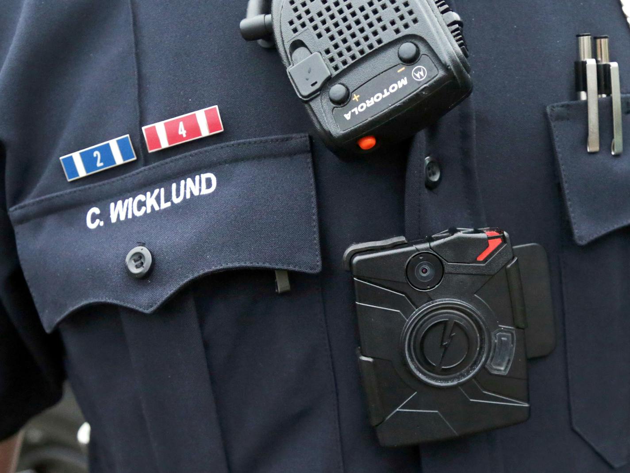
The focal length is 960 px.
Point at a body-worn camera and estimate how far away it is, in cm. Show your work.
Location: (450, 332)
Edges: (408, 444), (485, 228)
Size in pixels = √((485 - 408)² + (444 - 228)²) = 229 px
Physical size ≈ 9.5 cm
Distance = focal length · physical size / size in pixels = 960 · 9.5 / 229 = 39.8 cm
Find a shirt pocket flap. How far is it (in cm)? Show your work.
Location: (170, 225)
Edges: (22, 266), (314, 187)
Size in pixels = √((314 - 22)² + (266 - 187)²) = 302 px
Physical size ≈ 12.9 cm
Distance = focal length · physical size / size in pixels = 960 · 12.9 / 302 = 41.0 cm
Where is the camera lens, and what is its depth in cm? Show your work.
Location: (424, 271)
Edges: (423, 290), (426, 252)
Size in pixels = √((426 - 423)² + (290 - 252)²) = 38 px
Physical size ≈ 1.6 cm
Distance = focal length · physical size / size in pixels = 960 · 1.6 / 38 = 40.4 cm
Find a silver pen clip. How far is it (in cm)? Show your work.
Location: (592, 108)
Edges: (591, 59), (593, 151)
Size in pixels = √((593 - 591)² + (151 - 59)²) = 92 px
Physical size ≈ 4.2 cm
Distance = focal length · physical size / size in pixels = 960 · 4.2 / 92 = 43.8 cm
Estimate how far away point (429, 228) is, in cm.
40.7
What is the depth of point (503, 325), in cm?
40.0
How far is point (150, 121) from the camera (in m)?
0.417
